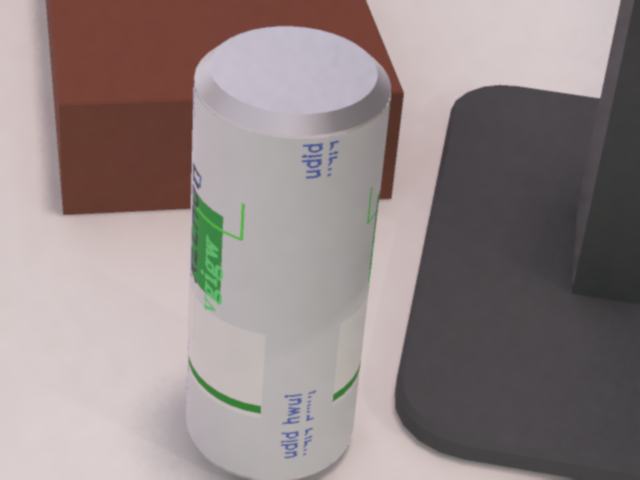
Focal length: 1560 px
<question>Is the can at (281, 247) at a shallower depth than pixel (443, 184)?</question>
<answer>yes</answer>
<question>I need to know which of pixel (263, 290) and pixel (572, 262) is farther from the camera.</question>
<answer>pixel (572, 262)</answer>
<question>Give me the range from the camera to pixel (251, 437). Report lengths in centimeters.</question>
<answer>about 47 cm</answer>
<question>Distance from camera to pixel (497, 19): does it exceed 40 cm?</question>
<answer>yes</answer>
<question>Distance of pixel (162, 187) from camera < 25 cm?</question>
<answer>no</answer>
